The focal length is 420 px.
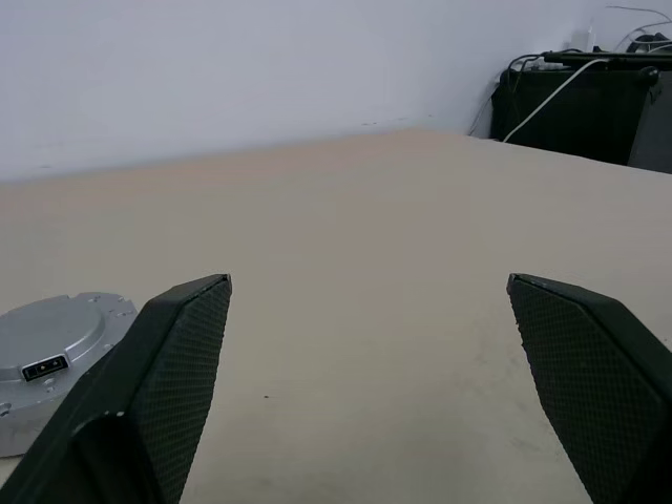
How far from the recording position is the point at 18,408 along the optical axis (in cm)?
17.8

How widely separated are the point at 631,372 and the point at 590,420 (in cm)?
1.5

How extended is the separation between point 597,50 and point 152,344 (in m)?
1.332

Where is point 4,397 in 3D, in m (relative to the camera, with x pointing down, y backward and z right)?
(0.065, -0.181, -0.147)

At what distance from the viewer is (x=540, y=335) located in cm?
8.9

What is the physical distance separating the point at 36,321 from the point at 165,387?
7.88 inches

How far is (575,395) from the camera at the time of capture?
0.076m

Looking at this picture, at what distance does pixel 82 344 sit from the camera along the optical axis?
200mm

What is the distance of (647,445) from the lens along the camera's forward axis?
5.9cm

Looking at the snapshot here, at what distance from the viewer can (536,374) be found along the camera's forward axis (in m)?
0.092

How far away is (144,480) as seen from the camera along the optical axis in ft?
0.197

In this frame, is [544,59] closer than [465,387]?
No

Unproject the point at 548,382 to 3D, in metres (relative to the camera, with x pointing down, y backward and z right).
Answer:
(0.027, -0.086, 0.045)

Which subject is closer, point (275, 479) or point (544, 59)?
point (275, 479)

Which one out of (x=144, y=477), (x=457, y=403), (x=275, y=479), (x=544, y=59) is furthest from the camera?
(x=544, y=59)

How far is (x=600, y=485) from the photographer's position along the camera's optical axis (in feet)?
0.227

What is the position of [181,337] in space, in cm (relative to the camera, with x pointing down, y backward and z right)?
(1.5, -7.0, -2.6)

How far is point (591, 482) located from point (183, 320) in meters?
0.077

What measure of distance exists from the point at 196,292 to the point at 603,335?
0.243 ft

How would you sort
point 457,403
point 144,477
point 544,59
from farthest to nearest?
1. point 544,59
2. point 457,403
3. point 144,477

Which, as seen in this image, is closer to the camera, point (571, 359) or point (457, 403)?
point (571, 359)

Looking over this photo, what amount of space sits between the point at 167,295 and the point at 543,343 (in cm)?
7.9

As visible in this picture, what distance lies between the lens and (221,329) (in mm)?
96
